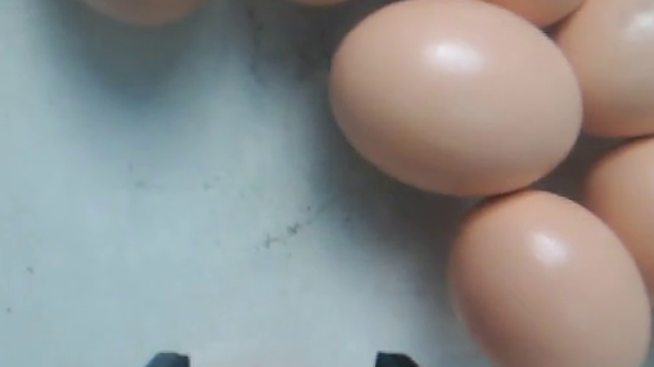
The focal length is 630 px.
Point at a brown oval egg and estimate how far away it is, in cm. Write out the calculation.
Location: (547, 289)
Edges: (485, 350), (617, 240)
Apparent size = √((617 - 485)² + (350 - 240)²) = 172 px
Actual size ≈ 3.7 cm
Depth = focal length · actual size / apparent size = 630 · 3.7 / 172 = 13.6 cm
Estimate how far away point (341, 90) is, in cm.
13.5
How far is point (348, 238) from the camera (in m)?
0.166
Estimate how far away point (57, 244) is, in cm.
14.2
